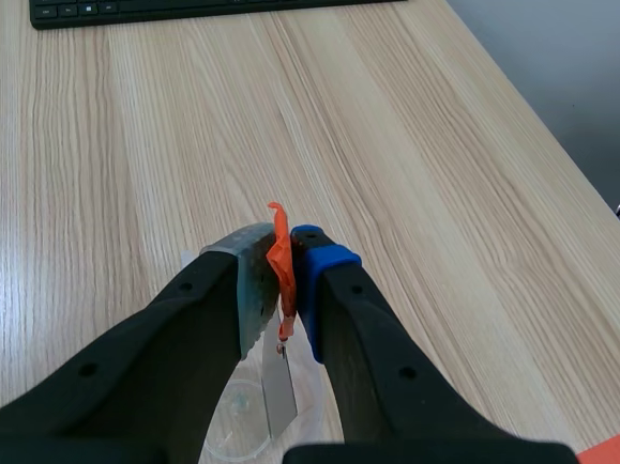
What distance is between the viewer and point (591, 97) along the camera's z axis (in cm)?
64.5

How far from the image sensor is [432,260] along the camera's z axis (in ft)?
1.074

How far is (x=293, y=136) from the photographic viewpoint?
0.380 metres

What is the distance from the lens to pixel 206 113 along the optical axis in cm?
38.5

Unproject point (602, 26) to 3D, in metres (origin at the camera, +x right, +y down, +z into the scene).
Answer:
(0.408, -0.288, 0.563)

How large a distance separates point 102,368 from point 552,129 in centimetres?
81.7

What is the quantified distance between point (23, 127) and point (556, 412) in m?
0.471

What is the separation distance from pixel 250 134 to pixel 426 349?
0.234 meters

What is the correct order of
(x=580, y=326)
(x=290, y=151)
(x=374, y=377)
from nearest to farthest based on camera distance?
1. (x=374, y=377)
2. (x=580, y=326)
3. (x=290, y=151)

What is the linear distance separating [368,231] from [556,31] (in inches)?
19.43

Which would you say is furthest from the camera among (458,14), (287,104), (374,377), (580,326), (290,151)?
(458,14)

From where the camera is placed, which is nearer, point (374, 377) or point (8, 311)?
point (374, 377)

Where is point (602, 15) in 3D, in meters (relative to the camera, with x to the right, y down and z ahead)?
(0.401, -0.298, 0.552)

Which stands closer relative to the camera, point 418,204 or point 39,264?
point 39,264

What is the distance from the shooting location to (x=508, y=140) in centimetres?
39.9

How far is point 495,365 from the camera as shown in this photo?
11.38 inches

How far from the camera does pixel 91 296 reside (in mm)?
294

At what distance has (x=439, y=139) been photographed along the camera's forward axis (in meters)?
0.392

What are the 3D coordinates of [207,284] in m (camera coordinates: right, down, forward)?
(-0.022, 0.011, 0.090)

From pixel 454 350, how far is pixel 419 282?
0.055 meters

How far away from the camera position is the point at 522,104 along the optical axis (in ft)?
1.402

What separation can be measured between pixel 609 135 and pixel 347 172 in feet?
1.911

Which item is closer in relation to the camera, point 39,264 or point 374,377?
point 374,377
